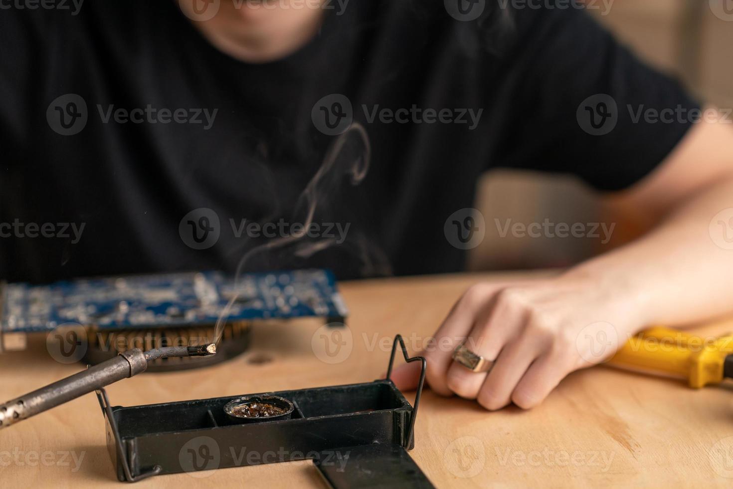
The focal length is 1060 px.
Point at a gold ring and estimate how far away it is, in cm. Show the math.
Position in the image: (471, 359)
Opposite edges: (454, 350), (489, 369)
Size in pixels = sqrt((489 - 454)**2 + (369 - 350)**2) = 40 px
True size ~ 1.9 cm
Depth = focal length * true size / size in pixels = 1060 * 1.9 / 40 = 50.4 cm
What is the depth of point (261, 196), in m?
0.714
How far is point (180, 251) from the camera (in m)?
0.721
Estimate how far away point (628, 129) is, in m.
0.723
